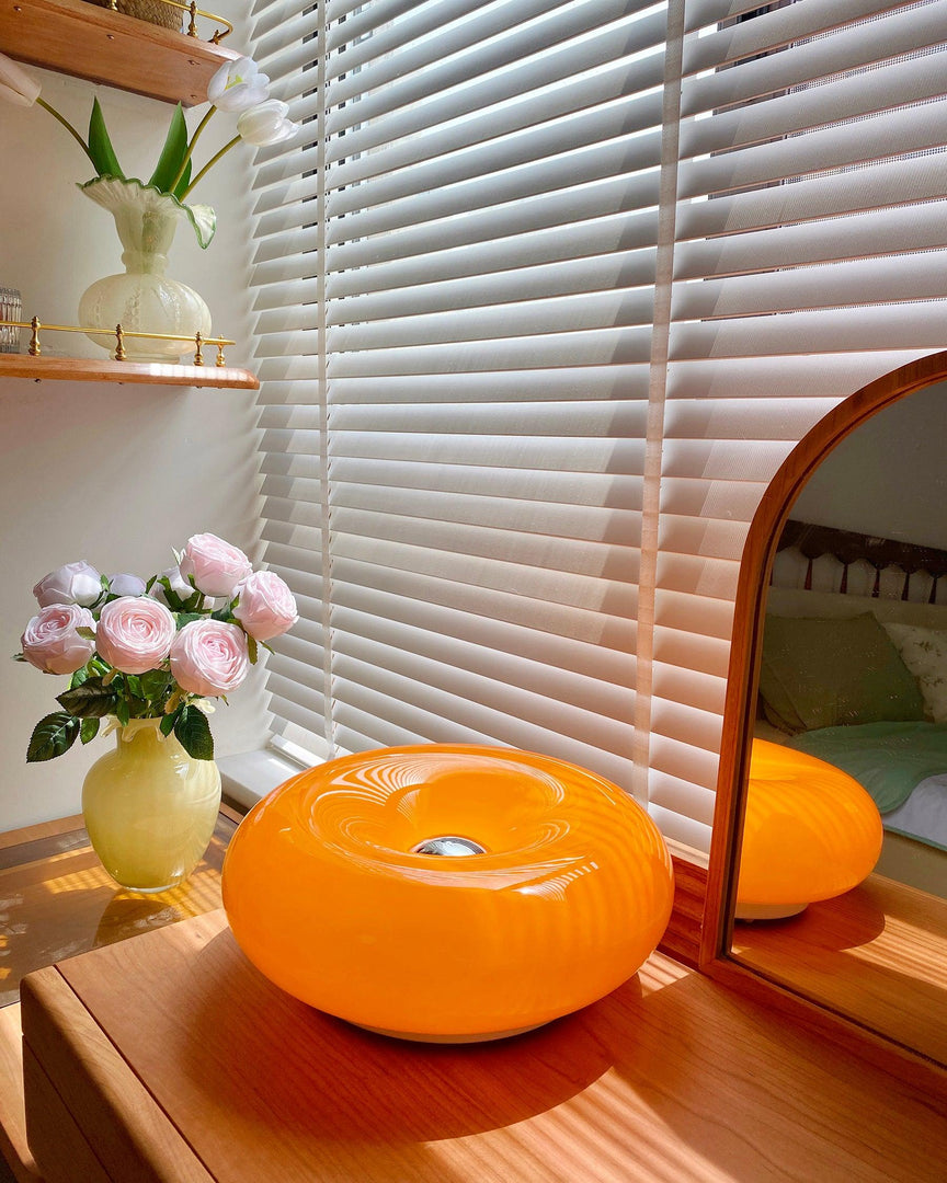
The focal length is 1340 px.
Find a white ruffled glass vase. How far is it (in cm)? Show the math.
Position in the image: (146, 274)
Opposite edges: (138, 181), (152, 360)
Apparent size = √((152 - 138)² + (360 - 181)²) = 180 px
Real size ≈ 19.0 cm
Distance from the camera = focal length · real size / apparent size = 1340 · 19.0 / 180 = 141.4 cm
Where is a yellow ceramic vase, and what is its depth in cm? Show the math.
Position in the image: (150, 808)
Opposite edges: (148, 720), (151, 891)
Apparent size = √((151 - 148)² + (891 - 720)²) = 171 px
Real size ≈ 16.9 cm
Distance from the camera = focal length · real size / apparent size = 1340 · 16.9 / 171 = 132.4 cm
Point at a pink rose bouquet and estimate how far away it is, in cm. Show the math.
Position in the image: (151, 642)
Opposite edges: (33, 730), (289, 590)
Apparent size = √((289 - 33)² + (730 - 590)²) = 292 px
Real size ≈ 27.4 cm
Distance from the camera = focal length · real size / apparent size = 1340 · 27.4 / 292 = 125.7 cm
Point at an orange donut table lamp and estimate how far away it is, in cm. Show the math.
Position in the image: (446, 889)
Opposite edges: (223, 886), (670, 889)
Apparent size = √((670 - 223)² + (889 - 886)²) = 447 px
Real size ≈ 31.5 cm
Distance from the camera = focal length · real size / apparent size = 1340 · 31.5 / 447 = 94.4 cm
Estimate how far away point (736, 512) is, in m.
1.06
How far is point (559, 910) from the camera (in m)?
0.92
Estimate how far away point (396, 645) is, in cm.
146.1
